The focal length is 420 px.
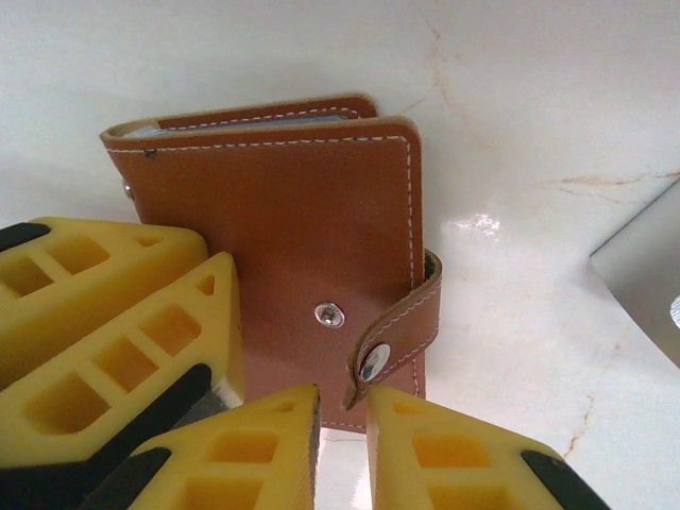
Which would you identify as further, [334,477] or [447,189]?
[334,477]

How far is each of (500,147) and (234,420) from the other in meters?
0.082

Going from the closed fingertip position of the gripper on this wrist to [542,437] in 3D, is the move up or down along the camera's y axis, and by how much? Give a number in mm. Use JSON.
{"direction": "down", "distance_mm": 35}

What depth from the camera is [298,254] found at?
4.18 inches

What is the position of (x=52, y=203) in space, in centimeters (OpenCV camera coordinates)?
(-9.3, -1.7, 13.5)

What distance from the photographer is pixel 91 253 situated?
0.101 m

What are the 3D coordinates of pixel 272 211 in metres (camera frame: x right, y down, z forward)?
(-0.016, -0.010, 0.100)

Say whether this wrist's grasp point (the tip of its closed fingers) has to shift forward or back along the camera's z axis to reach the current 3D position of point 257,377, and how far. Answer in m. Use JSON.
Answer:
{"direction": "forward", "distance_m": 0.049}

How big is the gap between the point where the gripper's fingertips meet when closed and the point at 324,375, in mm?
39

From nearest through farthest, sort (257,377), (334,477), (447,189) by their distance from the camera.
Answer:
(447,189) → (257,377) → (334,477)

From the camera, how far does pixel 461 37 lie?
8.6cm

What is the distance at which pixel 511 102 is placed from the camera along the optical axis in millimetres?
91

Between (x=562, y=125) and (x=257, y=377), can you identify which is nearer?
(x=562, y=125)

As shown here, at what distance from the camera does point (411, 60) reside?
9.0 centimetres

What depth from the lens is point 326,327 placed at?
0.119 m

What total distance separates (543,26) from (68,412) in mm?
117

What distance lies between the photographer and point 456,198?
10.7 cm

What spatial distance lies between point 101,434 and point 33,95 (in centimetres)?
9.7

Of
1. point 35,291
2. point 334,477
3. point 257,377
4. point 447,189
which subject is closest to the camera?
point 35,291

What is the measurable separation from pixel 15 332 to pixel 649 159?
0.137 m

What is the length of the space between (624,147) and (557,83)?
0.071 ft

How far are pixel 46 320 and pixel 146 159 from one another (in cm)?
4.2

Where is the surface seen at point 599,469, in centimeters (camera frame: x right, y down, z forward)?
(10.2, 8.3, 16.1)

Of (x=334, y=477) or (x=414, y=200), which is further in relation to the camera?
(x=334, y=477)

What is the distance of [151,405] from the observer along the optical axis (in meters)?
0.075

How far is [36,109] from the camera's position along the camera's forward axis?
0.381ft

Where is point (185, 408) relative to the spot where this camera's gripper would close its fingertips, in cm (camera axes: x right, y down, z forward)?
(-3.0, -0.5, -1.7)
